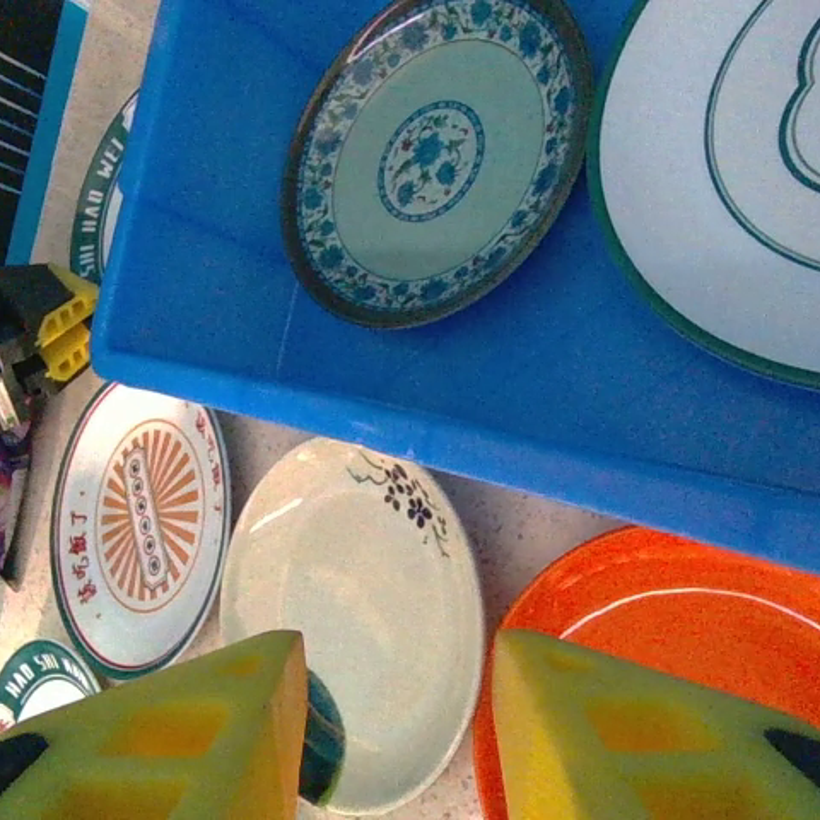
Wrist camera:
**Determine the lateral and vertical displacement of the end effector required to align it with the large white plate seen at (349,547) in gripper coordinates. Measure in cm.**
2.0 cm left and 11.2 cm down

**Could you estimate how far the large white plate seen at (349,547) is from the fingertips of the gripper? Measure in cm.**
approx. 20.8 cm

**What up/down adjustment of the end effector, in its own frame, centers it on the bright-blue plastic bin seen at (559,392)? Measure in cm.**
2.7 cm down

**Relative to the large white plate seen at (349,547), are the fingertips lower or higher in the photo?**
lower

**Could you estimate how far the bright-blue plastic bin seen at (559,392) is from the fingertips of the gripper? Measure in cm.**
approx. 16.8 cm

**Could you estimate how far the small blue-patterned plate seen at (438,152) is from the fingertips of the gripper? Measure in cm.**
approx. 24.2 cm

